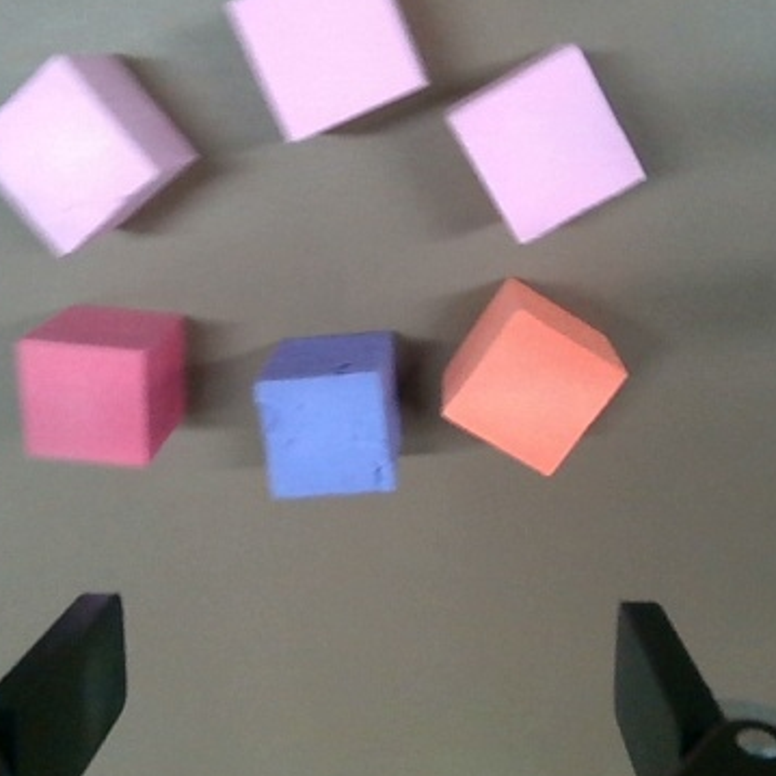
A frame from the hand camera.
If the orange block at pixel (534,372) switched sides relative to the gripper, would it end up on the camera's left?
(a) no
(b) yes
Answer: (b)
If a vertical crop line were drawn between the pink block at pixel (78,148) and the orange block at pixel (534,372), which side, right or left, should you keep to retain the orange block at pixel (534,372)?
(a) left
(b) right
Answer: (b)
If a tool sweeps the purple block at pixel (539,135) rightward in the camera image, does the purple block at pixel (539,135) get closer to the pink block at pixel (78,148)?
(a) yes
(b) no
Answer: (b)
